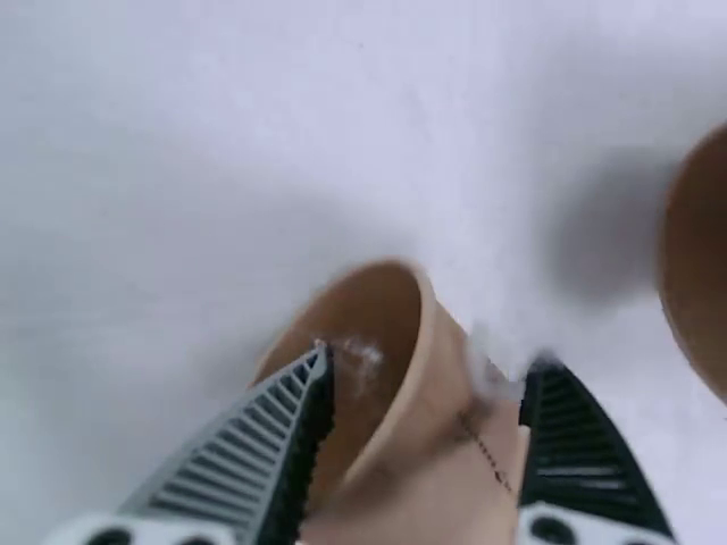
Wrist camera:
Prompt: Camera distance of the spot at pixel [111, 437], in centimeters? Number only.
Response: 18.5

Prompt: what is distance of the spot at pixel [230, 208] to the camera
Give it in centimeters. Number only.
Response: 15.4

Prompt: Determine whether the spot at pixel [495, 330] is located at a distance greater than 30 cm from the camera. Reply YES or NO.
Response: NO

